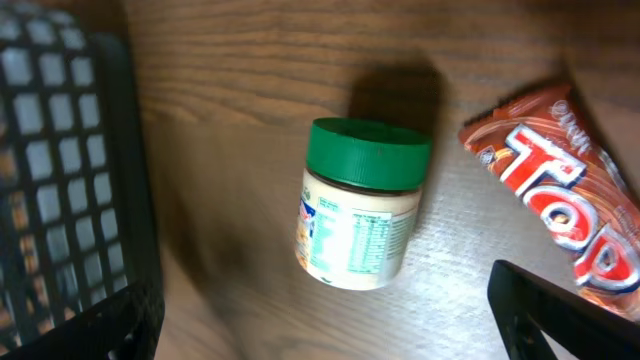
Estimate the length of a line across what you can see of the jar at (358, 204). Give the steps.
Physical span ≈ 5.9 cm
Edges: (301, 195), (415, 214)
Span in the image = √((415 - 301)² + (214 - 195)²) = 116 px
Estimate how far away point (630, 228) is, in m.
0.146
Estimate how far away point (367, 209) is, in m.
0.154
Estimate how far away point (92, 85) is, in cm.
28.2
